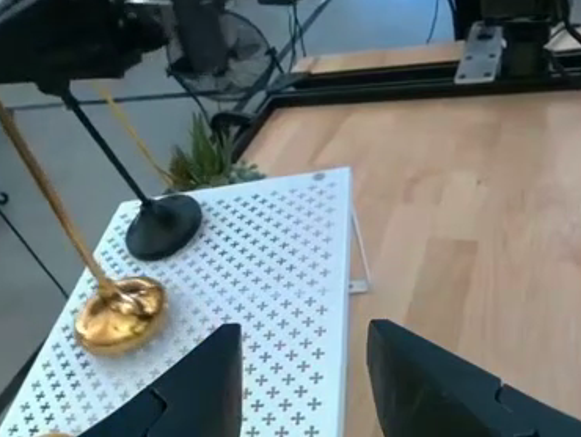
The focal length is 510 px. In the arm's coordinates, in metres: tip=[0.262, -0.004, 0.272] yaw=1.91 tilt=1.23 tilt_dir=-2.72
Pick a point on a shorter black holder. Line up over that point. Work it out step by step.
Shorter black holder: pixel (159, 227)
Going straight down, the gripper lands: below the picture
Error right in the picture ≈ -0.123 m
Error up in the picture ≈ 0.255 m
Picture right, in the arm's axes = (cos(yaw), sin(yaw)) = (cos(1.91), sin(1.91)) = (-0.333, 0.943)
Picture up, in the arm's axes = (-sin(yaw), cos(yaw)) = (-0.943, -0.333)
Move = error right · picture right + error up · picture up = -0.123 · (-0.333, 0.943) + 0.255 · (-0.943, -0.333) = (-0.200, -0.201) m
Target = tip + move = (0.262, -0.004) + (-0.200, -0.201) = (0.062, -0.205) m
Length of the move = √((-0.200)² + (-0.201)²) = 0.284 m
Lined up already (within 0.02 m)? 0.284 ≥ 0.02, so no
